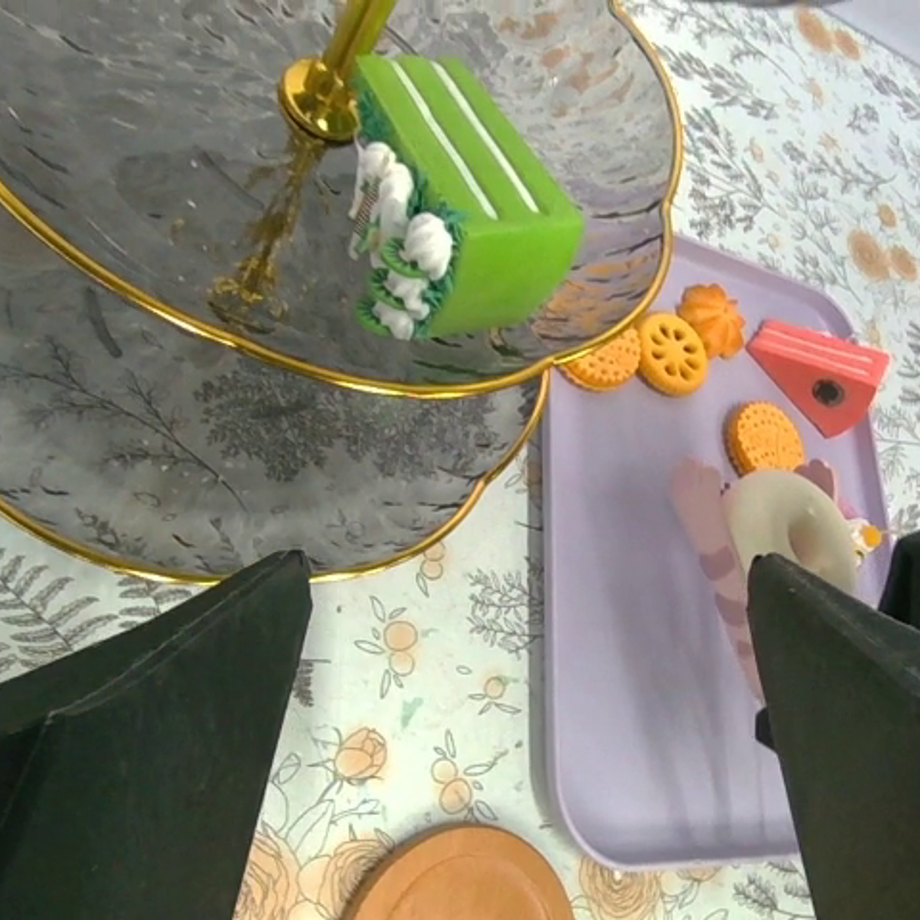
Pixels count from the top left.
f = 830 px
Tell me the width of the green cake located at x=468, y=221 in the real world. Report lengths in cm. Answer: Something like 5.0 cm.
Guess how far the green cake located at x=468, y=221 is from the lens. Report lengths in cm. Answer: Roughly 17.4 cm.
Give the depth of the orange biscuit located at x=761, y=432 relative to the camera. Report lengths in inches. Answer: The orange biscuit located at x=761, y=432 sits about 16.8 in away.
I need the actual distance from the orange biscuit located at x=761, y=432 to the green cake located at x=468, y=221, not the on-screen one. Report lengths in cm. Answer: approx 28.5 cm
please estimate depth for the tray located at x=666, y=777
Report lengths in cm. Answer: 34.3 cm, roughly.
